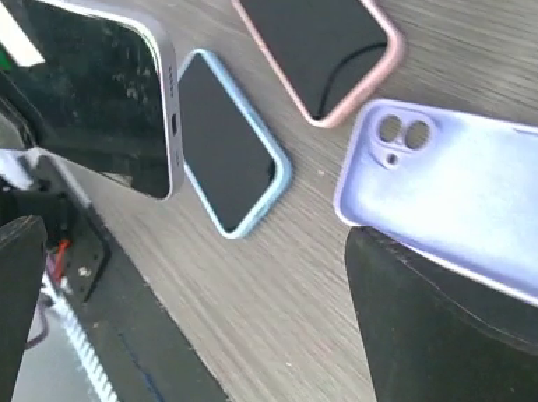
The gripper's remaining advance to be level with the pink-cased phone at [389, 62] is 163 mm.
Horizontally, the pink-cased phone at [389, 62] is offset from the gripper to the right.
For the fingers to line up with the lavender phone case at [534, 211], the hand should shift 156 mm to the right.
